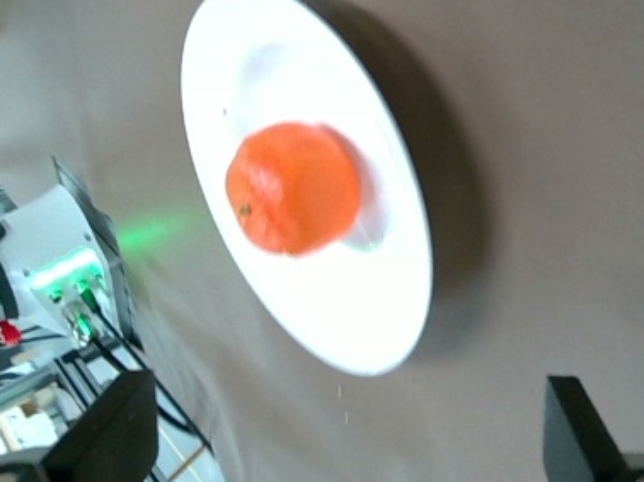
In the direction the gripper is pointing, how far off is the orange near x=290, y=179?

Approximately 160 mm.

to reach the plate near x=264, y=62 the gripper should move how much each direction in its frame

That's 61 mm left, 84 mm up and 211 mm forward.

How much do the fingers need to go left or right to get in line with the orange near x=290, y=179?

40 mm left to line up with the orange near x=290, y=179.

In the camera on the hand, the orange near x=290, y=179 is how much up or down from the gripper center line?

Jog 27 mm up.

